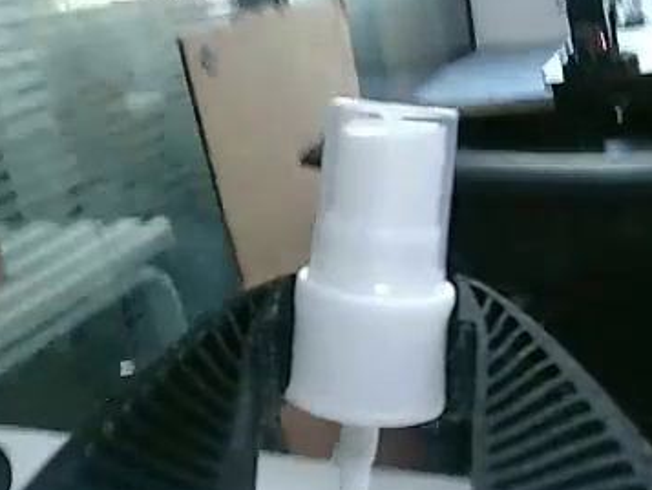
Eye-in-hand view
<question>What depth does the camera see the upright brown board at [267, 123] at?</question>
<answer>58.2 inches.</answer>
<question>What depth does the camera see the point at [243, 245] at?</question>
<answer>56.3 inches.</answer>
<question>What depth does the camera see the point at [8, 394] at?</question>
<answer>44.3 inches.</answer>
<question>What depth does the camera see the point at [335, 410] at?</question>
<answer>5.2 inches.</answer>
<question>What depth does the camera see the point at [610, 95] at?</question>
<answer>44.6 inches.</answer>
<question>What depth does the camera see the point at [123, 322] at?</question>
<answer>50.2 inches.</answer>
